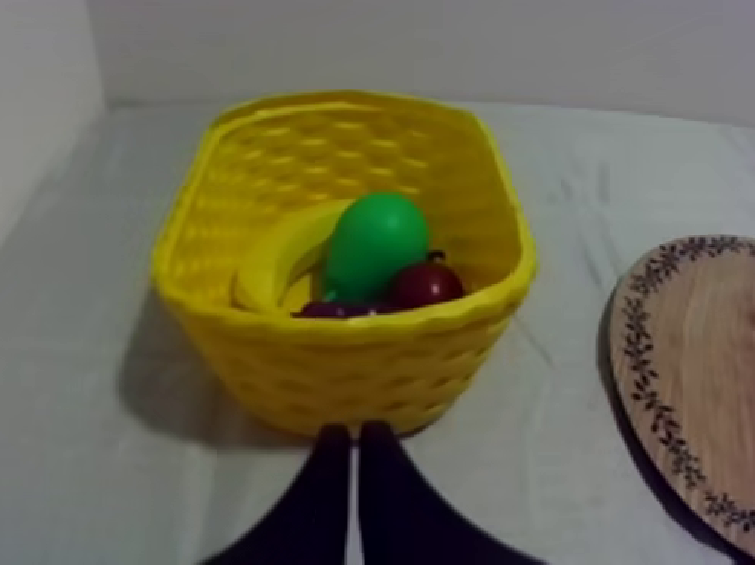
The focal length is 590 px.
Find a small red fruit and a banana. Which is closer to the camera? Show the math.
Small red fruit: at (428, 281), depth: about 34.2 cm
Banana: at (286, 254), depth: about 39.7 cm
Compare the depths: 34.2 < 39.7
Closer: small red fruit
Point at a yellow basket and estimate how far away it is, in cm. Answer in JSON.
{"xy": [333, 359], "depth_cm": 24.3}
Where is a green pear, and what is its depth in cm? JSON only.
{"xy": [375, 243], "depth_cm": 35.8}
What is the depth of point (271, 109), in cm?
40.6
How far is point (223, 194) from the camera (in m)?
0.385
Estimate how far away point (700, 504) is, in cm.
25.6
